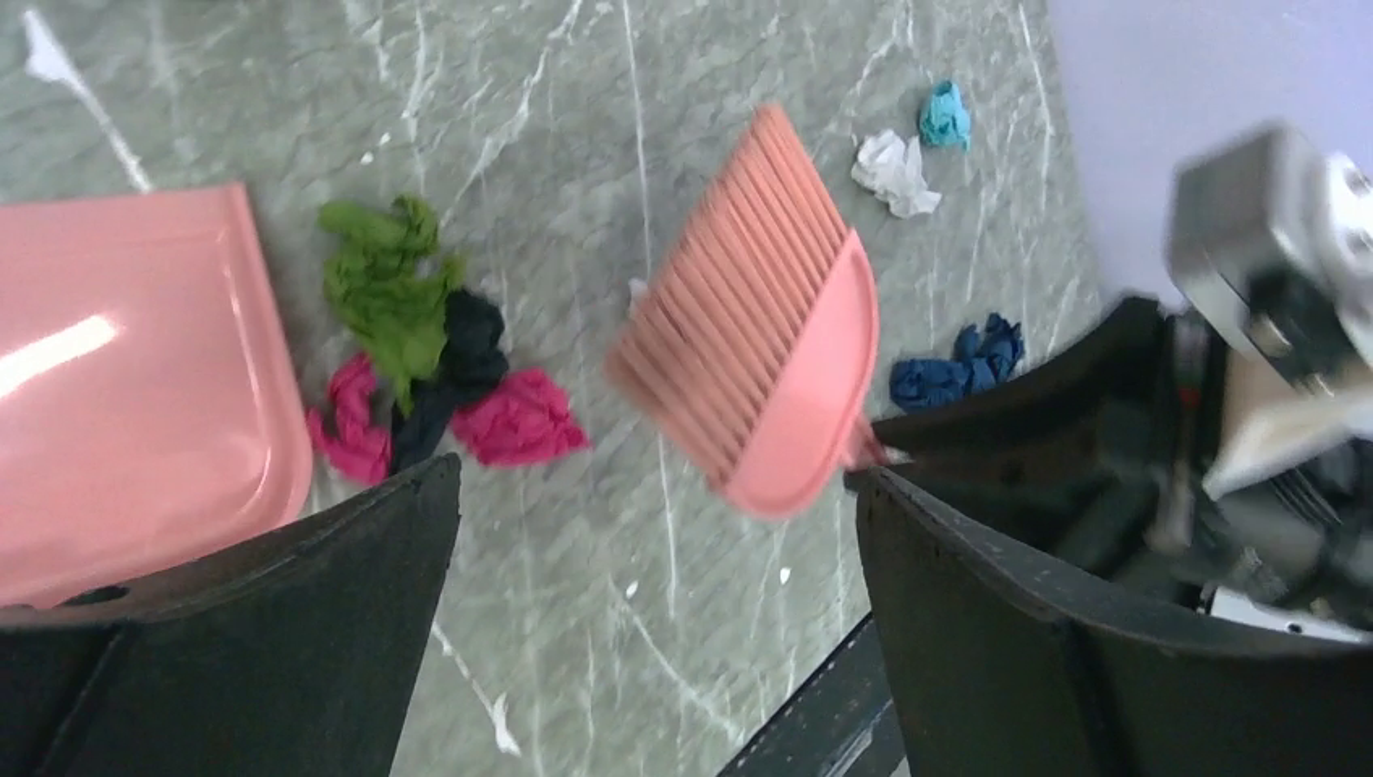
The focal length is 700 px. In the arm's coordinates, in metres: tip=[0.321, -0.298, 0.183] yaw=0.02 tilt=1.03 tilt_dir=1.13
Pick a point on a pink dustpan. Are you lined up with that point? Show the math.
Pink dustpan: at (154, 454)
Going straight down, the gripper lands at: (452, 433)
Error right in the image ≈ -0.089 m
Error up in the image ≈ -0.006 m
Image right, in the arm's axes = (cos(yaw), sin(yaw)) = (cos(0.02), sin(0.02)) = (1.000, 0.020)
Image up, in the arm's axes = (-sin(yaw), cos(yaw)) = (-0.020, 1.000)
Move = error right · image right + error up · image up = -0.089 · (1.000, 0.020) + (-0.006) · (-0.020, 1.000) = (-0.089, -0.008) m
Goal = tip + move = (0.321, -0.298) + (-0.089, -0.008) = (0.232, -0.306) m
Length of the move = √((-0.089)² + (-0.008)²) = 0.089 m
Lined up (within 0.02 m)? 0.089 ≥ 0.02, so no
